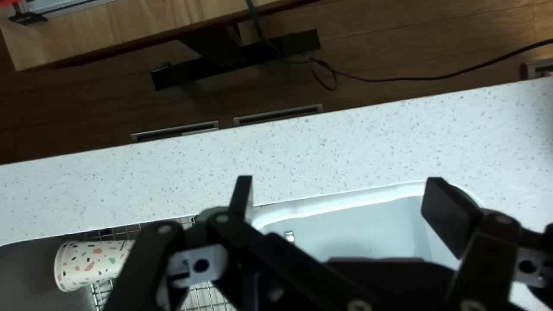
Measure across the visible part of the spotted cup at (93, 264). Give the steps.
True size ≈ 7.3 cm
Endpoints: (93, 241), (94, 283)
Apparent size = sqrt((94 - 93)^2 + (283 - 241)^2) = 42 px
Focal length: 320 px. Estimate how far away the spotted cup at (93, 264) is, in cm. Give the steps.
Depth = focal length * true size / apparent size = 320 * 7.3 / 42 = 55.6 cm
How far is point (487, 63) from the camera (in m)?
1.189
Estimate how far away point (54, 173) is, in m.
0.390
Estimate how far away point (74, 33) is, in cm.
59.6
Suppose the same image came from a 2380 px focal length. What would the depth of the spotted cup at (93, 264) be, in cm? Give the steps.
Depth = focal length * true size / apparent size = 2380 * 7.3 / 42 = 413.7 cm
